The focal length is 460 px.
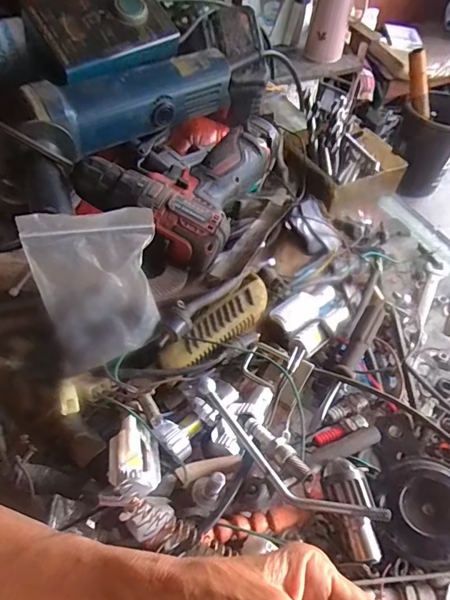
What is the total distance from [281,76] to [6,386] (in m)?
1.797

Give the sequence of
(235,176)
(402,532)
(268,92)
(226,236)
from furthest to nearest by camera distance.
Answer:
1. (268,92)
2. (235,176)
3. (226,236)
4. (402,532)

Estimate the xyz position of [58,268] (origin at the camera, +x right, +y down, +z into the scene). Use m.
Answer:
(-0.128, -0.023, 0.343)

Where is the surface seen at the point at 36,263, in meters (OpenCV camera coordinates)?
(-0.143, -0.028, 0.339)

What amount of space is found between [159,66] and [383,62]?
2.011 m

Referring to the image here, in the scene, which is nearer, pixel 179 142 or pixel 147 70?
pixel 147 70

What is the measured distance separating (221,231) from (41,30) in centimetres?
29.2

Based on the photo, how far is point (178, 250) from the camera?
39.3 cm

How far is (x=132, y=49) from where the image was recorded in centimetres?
48.0

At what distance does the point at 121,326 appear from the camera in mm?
350

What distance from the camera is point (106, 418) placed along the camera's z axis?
35.0 cm

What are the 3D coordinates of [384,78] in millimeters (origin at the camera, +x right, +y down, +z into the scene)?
(706, -981, 2214)

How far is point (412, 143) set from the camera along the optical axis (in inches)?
83.42

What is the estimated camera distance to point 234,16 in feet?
1.878

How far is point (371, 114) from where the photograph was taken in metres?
2.279

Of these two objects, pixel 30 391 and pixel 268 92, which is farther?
pixel 268 92

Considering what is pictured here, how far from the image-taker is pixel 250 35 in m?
0.567

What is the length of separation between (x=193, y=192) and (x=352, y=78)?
1.893 m

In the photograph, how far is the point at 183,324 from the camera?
36.5 cm

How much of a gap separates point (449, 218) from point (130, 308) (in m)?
2.117

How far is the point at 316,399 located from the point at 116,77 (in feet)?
1.202

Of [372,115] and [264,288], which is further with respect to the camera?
[372,115]

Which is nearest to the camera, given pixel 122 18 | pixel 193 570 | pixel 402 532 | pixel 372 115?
pixel 193 570
